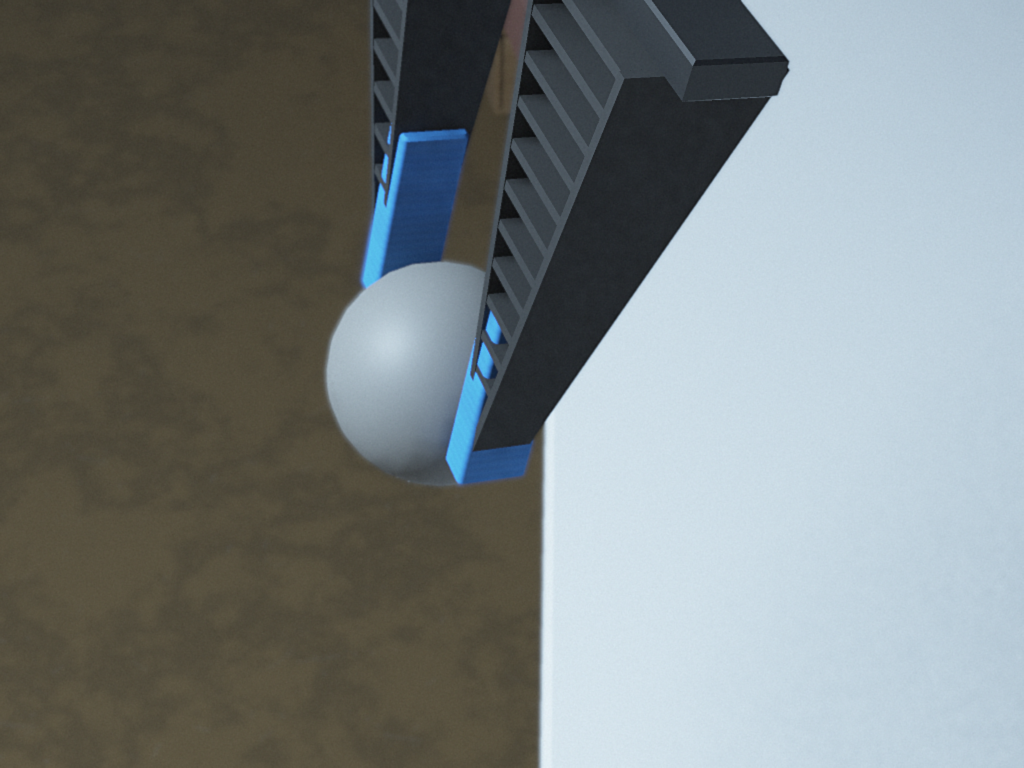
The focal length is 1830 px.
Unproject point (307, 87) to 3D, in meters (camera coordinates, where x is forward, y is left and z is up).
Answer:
(1.986, 0.222, 0.321)

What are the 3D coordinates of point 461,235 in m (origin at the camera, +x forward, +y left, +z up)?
(1.791, 0.049, 0.145)

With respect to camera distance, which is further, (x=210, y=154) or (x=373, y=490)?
(x=210, y=154)

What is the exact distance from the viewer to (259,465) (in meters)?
1.543

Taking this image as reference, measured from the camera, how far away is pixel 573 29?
243 millimetres

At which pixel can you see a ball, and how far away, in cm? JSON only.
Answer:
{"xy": [406, 367], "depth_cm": 30.6}

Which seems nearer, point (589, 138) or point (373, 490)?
point (589, 138)

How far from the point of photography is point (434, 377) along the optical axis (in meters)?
0.306

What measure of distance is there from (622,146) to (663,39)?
1.7 cm

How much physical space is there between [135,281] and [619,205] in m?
1.525

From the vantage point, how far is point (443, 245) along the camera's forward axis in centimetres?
33.2

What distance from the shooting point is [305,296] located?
171.5 cm

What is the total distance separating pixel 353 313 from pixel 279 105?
168.1cm

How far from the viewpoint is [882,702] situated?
0.473 m

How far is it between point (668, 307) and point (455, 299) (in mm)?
289

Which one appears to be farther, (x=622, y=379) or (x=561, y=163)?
(x=622, y=379)

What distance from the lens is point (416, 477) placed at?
1.043ft

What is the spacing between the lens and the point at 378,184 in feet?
1.077
